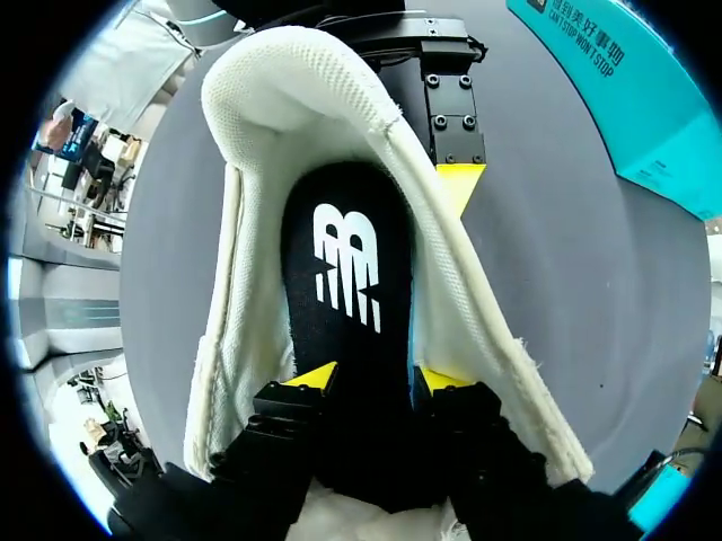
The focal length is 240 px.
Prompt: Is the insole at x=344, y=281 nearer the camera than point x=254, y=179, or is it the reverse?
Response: Point x=254, y=179

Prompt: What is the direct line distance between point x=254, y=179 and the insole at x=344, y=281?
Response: About 5.9 cm

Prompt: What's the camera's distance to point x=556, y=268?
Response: About 12.0 cm

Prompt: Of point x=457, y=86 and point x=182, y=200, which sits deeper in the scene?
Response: Point x=182, y=200

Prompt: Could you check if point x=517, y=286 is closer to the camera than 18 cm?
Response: Yes

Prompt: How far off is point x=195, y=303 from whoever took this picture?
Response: About 16.4 cm

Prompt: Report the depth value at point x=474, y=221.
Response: About 13.1 cm

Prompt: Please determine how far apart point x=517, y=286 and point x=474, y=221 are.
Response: About 4.7 cm

